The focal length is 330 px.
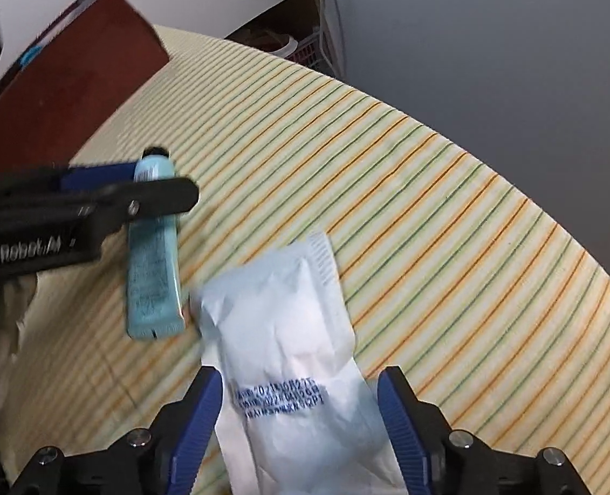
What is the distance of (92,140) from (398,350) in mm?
285

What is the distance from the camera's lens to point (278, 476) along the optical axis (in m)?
0.103

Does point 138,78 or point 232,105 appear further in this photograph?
point 138,78

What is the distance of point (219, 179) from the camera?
17.1cm

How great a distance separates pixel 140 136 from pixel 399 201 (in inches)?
7.29

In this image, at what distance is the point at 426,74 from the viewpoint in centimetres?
52.2

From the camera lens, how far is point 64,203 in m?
0.098

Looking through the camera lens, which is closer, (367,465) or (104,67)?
(367,465)

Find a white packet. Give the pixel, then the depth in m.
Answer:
(297, 398), 0.113 m

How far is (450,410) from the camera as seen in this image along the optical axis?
101mm

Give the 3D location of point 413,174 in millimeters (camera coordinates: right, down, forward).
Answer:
(49, -34, 142)

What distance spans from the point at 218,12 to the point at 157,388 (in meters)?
0.522

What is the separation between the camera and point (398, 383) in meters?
0.095

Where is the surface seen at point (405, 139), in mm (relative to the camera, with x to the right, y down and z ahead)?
(49, -54, 151)

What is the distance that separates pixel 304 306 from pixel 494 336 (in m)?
0.075

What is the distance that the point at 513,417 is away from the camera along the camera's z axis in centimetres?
9.2

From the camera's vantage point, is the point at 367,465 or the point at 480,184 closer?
the point at 367,465

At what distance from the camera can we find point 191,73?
22.6cm
